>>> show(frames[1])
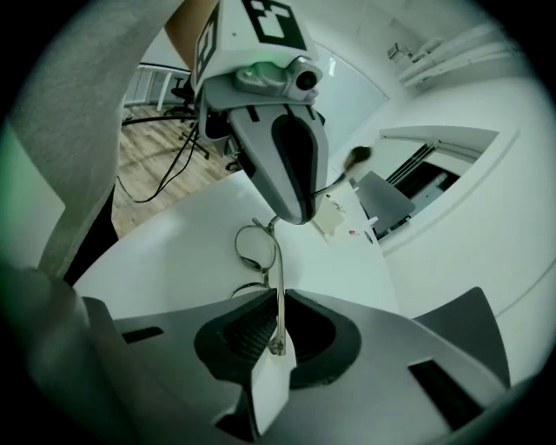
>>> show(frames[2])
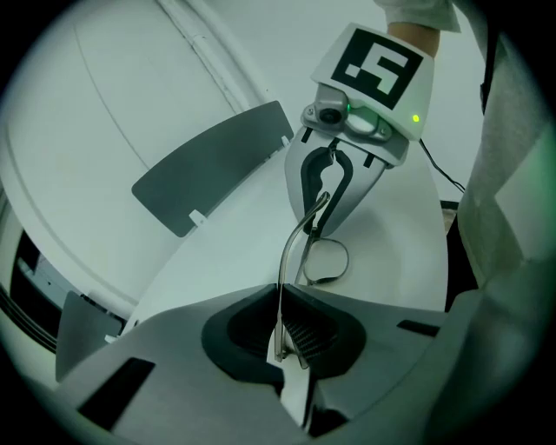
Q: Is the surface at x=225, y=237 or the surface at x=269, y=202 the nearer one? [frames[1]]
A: surface at x=269, y=202
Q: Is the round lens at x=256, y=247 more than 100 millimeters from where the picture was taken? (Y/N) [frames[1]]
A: Y
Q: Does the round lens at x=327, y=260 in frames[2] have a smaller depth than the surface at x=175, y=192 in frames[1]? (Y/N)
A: Y
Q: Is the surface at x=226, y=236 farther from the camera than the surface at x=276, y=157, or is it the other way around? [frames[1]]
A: surface at x=226, y=236
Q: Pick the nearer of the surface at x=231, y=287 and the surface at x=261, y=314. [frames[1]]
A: surface at x=261, y=314
